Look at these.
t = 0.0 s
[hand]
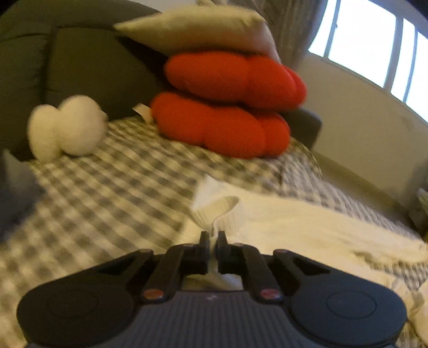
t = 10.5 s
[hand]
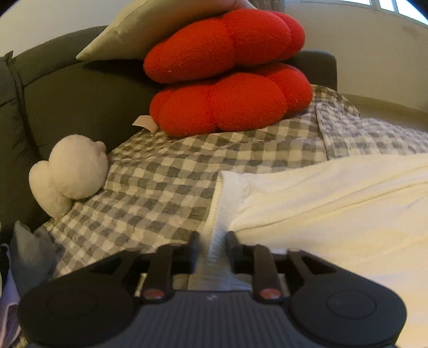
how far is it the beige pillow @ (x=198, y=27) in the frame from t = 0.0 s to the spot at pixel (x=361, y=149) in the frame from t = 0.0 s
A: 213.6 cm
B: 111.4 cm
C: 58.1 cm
A
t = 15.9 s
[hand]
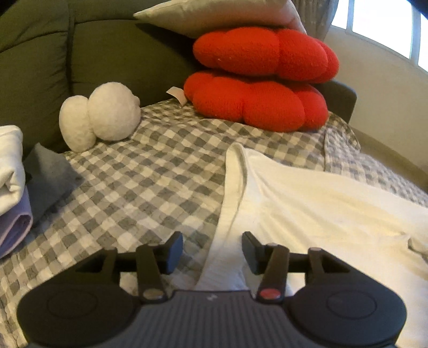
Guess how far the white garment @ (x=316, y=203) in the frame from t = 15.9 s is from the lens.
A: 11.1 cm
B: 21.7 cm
B
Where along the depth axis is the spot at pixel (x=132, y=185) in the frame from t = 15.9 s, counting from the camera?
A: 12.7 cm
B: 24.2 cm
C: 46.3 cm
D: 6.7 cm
B
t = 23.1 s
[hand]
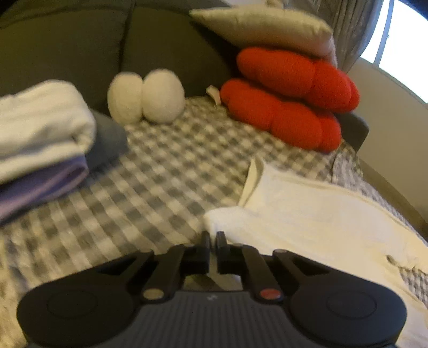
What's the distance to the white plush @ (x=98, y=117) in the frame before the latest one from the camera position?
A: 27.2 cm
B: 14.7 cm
A
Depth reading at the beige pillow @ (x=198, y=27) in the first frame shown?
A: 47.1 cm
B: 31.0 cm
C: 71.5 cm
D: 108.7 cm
B
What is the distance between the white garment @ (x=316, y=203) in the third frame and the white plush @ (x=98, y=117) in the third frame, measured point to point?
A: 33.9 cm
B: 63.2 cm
A
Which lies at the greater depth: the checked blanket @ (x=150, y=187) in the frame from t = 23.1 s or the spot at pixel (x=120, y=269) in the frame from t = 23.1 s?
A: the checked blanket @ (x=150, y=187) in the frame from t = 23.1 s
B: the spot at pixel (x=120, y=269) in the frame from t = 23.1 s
A
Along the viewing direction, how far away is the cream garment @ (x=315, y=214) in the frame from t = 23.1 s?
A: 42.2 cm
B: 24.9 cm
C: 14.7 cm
B
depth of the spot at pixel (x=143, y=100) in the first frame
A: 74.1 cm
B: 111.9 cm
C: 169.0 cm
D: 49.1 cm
D
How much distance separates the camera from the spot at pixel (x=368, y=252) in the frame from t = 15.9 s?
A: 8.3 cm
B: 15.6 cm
B
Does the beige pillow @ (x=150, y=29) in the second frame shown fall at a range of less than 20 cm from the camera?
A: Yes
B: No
B
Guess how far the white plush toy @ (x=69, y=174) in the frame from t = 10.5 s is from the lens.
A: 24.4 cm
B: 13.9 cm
A
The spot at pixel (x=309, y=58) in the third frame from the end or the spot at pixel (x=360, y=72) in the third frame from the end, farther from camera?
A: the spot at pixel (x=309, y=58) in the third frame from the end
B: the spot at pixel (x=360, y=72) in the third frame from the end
B
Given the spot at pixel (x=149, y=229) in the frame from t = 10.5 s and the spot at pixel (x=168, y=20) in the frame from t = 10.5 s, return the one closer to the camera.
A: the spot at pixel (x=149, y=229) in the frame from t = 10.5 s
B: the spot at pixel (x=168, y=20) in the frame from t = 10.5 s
A
